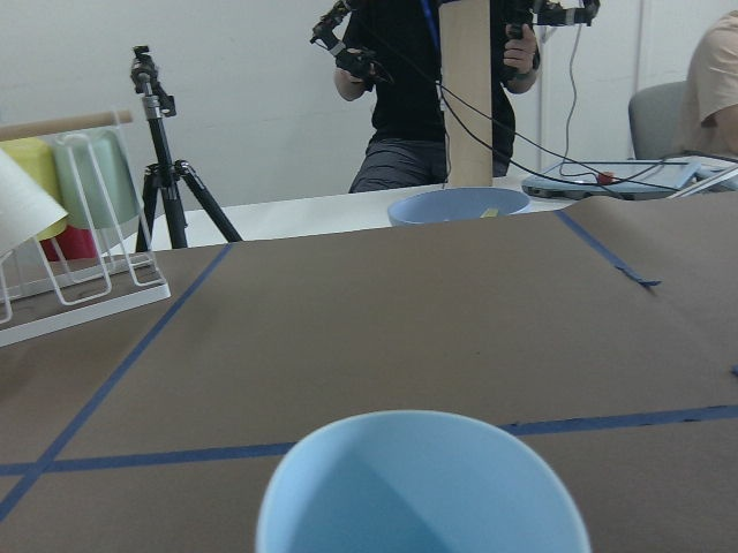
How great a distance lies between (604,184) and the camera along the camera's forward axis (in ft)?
3.29

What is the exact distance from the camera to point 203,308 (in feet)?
1.61

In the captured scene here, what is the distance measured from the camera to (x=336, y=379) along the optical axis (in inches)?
13.87

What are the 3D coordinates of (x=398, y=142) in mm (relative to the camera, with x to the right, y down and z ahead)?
(81, -387, 1510)

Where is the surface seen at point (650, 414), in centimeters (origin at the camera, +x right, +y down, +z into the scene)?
(14.9, 7.2, 28.5)

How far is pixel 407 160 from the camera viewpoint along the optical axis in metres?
1.48

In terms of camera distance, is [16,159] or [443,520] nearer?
[443,520]

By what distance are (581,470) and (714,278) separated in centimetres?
26.3

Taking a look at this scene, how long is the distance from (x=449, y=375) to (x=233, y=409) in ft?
0.45

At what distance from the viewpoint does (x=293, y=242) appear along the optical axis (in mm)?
647

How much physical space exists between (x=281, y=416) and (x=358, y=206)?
916mm

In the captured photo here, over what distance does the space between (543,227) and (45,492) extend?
0.51 m

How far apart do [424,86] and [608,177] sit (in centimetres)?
64.8

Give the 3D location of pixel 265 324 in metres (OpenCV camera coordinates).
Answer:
(-0.086, 0.037, 0.444)

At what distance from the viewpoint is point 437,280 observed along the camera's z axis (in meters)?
0.49

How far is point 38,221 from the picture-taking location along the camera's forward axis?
17.42 inches

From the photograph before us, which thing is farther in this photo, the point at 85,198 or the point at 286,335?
the point at 85,198

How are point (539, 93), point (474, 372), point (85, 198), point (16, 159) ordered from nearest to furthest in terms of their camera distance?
point (474, 372) < point (16, 159) < point (85, 198) < point (539, 93)

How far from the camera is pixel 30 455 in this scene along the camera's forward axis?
314 millimetres

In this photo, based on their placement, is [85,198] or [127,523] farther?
[85,198]

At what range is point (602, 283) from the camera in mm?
440

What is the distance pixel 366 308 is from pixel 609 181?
2.444 ft

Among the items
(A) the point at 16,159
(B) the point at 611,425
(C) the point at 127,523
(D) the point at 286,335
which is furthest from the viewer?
(A) the point at 16,159
